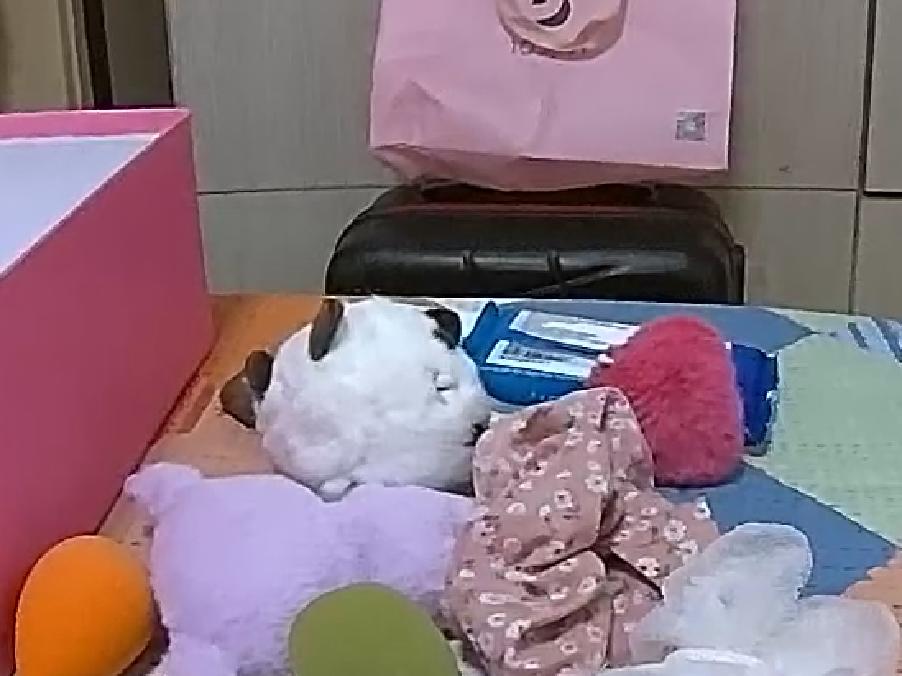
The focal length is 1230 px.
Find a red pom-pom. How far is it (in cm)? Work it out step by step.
Pixel: (679, 400)
Edges: (634, 329), (737, 472)
Span in pixels = sqrt((737 - 634)^2 + (472 - 329)^2) = 176 px
Physical span: about 6.2 cm
Depth = focal length * physical span / span in pixels = 1230 * 6.2 / 176 = 43.3 cm
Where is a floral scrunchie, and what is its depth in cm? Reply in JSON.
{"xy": [569, 569], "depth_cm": 33.5}
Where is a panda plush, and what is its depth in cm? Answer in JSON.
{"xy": [375, 400], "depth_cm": 38.7}
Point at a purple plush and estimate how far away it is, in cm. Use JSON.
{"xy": [281, 553], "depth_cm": 34.5}
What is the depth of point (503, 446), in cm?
37.3
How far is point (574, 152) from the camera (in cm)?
104.3
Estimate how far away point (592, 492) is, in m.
0.336
